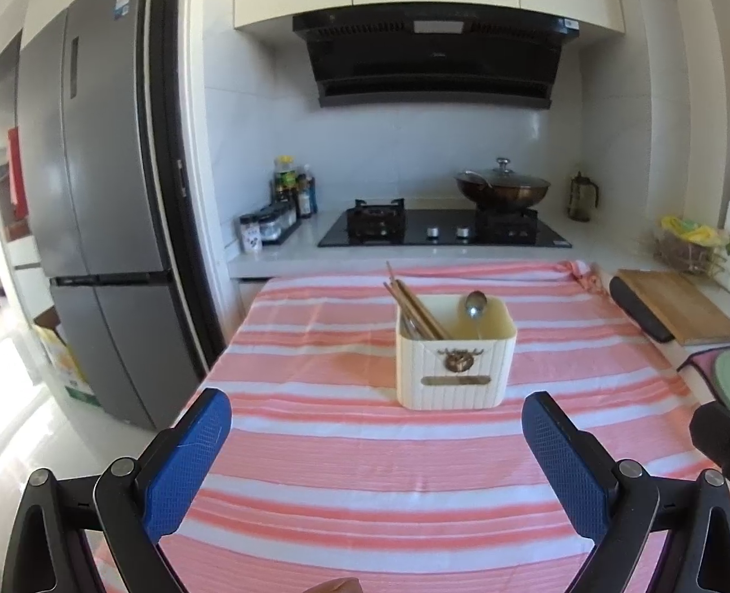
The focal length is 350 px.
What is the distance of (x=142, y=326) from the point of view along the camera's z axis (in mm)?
1014

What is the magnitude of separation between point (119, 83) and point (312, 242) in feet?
2.578

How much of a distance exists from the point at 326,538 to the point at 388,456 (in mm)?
137

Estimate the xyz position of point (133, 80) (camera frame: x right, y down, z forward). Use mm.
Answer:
(-634, -583, 654)

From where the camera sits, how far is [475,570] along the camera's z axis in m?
0.254

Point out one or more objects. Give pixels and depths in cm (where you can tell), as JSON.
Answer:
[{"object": "rectangular wooden chopping board", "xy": [677, 304]}, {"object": "metal spoon", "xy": [475, 303], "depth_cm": 51.5}, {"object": "pink-and-white striped cloth", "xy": [378, 485], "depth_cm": 36.9}]

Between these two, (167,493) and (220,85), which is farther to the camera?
(220,85)

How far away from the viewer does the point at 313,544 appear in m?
0.299

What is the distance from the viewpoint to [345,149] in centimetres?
129.1

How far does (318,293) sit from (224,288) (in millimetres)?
297

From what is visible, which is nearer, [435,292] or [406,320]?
[406,320]

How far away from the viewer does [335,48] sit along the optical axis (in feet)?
3.091

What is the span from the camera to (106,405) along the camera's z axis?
4.331ft

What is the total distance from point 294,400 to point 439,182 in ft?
3.561

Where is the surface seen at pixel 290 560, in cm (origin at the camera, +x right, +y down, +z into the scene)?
(-7.9, 27.4, 27.9)

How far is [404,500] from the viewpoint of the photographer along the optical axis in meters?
0.347

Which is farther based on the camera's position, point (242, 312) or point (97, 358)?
point (97, 358)

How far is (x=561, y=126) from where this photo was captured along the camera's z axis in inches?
44.02
